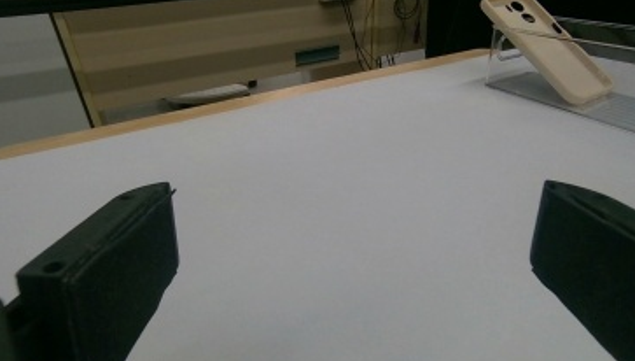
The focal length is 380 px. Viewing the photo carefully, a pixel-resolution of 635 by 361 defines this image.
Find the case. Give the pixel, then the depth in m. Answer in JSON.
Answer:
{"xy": [543, 46], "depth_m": 0.430}

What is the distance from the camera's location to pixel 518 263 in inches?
8.59

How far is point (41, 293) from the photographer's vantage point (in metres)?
0.055

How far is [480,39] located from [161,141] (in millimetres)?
1333

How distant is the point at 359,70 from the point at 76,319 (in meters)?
1.790

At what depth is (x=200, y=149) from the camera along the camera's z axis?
357 mm

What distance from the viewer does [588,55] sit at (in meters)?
0.417

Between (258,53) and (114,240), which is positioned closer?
(114,240)

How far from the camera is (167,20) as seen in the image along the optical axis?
50.46 inches

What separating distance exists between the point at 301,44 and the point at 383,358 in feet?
5.032

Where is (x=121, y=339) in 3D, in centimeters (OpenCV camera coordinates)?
(-3.6, 2.9, 6.9)

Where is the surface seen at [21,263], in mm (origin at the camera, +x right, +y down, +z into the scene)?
(-183, 51, 231)

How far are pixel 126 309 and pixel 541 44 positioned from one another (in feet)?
1.628

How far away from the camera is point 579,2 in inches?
41.29

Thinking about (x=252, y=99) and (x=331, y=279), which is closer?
(x=331, y=279)

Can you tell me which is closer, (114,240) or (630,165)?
(114,240)

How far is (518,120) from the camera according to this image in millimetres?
388

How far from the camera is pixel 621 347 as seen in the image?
0.074 metres
